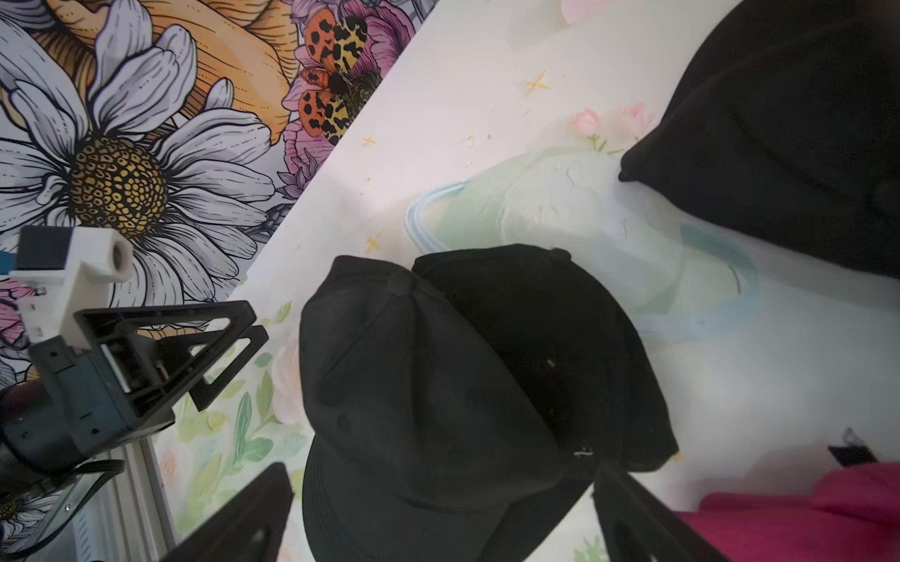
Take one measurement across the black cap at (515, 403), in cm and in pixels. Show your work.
Real span ≈ 18.7 cm
Edges: (305, 407), (630, 402)
Apparent span = √((630 − 305)² + (407 − 402)²) = 325 px
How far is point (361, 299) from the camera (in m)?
0.186
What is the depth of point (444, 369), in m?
0.169
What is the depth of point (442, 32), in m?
0.392
